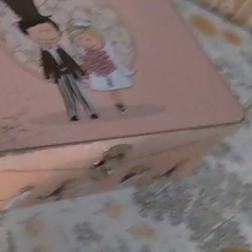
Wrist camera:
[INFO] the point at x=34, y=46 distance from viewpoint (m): 0.307
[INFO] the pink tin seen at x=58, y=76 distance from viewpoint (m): 0.301
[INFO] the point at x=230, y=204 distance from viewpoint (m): 0.423
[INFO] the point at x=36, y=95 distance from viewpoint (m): 0.283
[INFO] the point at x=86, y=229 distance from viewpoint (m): 0.342
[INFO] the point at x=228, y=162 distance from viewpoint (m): 0.454
